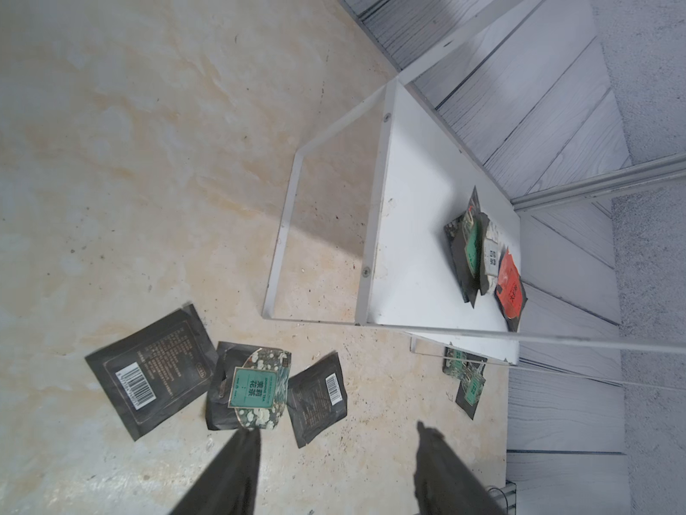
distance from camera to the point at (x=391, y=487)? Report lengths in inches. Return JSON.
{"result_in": 16.8}
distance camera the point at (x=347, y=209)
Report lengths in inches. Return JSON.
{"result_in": 16.9}
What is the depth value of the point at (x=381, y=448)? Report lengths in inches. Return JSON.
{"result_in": 16.6}
